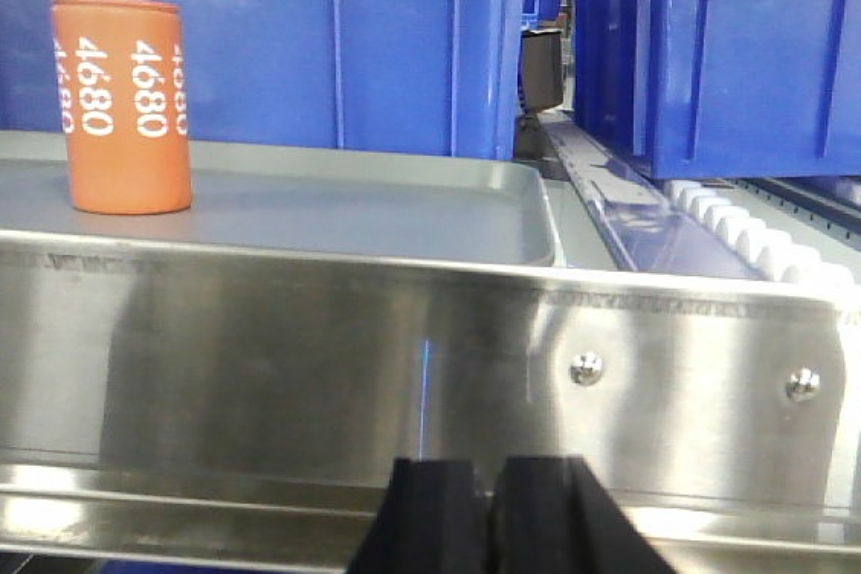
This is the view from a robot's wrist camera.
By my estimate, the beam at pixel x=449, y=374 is 21 centimetres from the camera.
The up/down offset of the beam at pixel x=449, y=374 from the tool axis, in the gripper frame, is 2 centimetres down.
